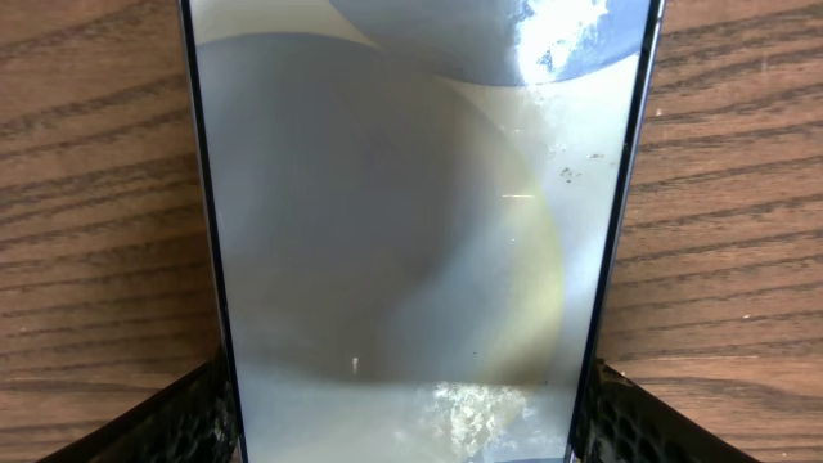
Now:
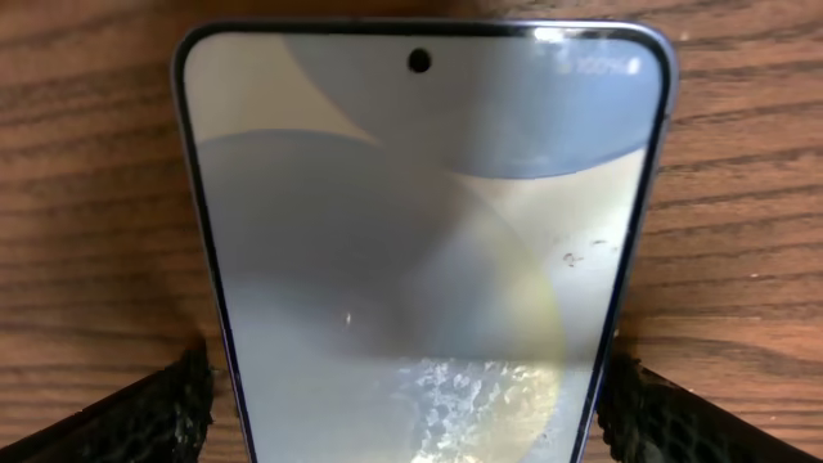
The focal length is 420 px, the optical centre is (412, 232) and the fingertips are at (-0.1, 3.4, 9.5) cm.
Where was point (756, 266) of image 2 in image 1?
[748, 307]
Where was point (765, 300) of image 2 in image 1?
[760, 339]
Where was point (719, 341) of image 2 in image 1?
[721, 380]
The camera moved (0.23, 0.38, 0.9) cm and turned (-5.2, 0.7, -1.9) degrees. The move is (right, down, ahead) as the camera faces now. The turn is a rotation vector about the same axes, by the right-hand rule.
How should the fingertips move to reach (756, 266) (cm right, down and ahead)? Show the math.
In image 1: (748, 307)
Lens distortion: small
Corrected for the turn = (748, 307) rotated by (5.2, -0.7, 1.9) degrees = (733, 278)
Parallax in x = 733 − 756 = -23 px
Pixels from centre = 733 − 412 = 321 px
Depth = (focal length × move right − pixels from centre × move ahead) ÷ parallax = (420 × 0.23 − 321 × 0.9) ÷ (-23) = (96.6 − 288.9) ÷ (-23) = -192.3 ÷ (-23) = 8.4 cm
Right of the camera ≈ 7.0 cm
Down from the camera ≈ 0.7 cm
From the fingertips = (right, down, depth) − fingertips = (7.0, 0.7, 8.4) − (-0.1, 3.4, 9.5) = (7.1, -2.7, -1.1) cm
Between the fingers? no
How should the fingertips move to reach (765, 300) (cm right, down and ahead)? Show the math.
In image 1: (760, 339)
Lens distortion: small
Corrected for the turn = (760, 339) rotated by (5.2, -0.7, 1.9) degrees = (742, 309)
Parallax in x = 742 − 765 = -23 px
Pixels from centre = 742 − 412 = 330 px
Depth = (focal length × move right − pixels from centre × move ahead) ÷ parallax = (420 × 0.23 − 330 × 0.9) ÷ (-23) = (96.6 − 297) ÷ (-23) = -200.4 ÷ (-23) = 8.7 cm
Right of the camera = (x − centre x) × depth ÷ focal length = (765 − 412) × 8.7 ÷ 420 = 7.3 cm
Down from the camera = (y − centre y) × depth ÷ focal length = (300 − 232) × 8.7 ÷ 420 = 1.4 cm
From the fingertips = (right, down, depth) − fingertips = (7.3, 1.4, 8.7) − (-0.1, 3.4, 9.5) = (7.4, -2.0, -0.8) cm
Between the fingers? no
